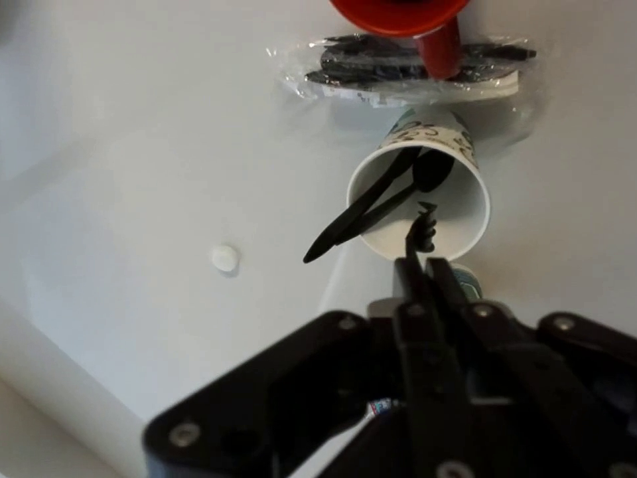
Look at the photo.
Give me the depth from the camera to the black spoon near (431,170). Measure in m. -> Looking through the camera, the black spoon near (431,170) is about 0.359 meters away.
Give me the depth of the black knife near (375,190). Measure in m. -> Looking through the camera, the black knife near (375,190) is about 0.332 meters away.
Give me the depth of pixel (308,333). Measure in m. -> Looking through the camera, pixel (308,333) is about 0.116 meters away.
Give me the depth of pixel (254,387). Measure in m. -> Looking through the camera, pixel (254,387) is about 0.097 meters away.
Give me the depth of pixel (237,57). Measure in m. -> Looking through the camera, pixel (237,57) is about 0.395 meters away.
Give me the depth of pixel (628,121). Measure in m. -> Looking through the camera, pixel (628,121) is about 0.342 meters away.
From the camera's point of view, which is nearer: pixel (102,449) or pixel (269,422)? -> Between pixel (102,449) and pixel (269,422), the one that comes first in depth is pixel (269,422).
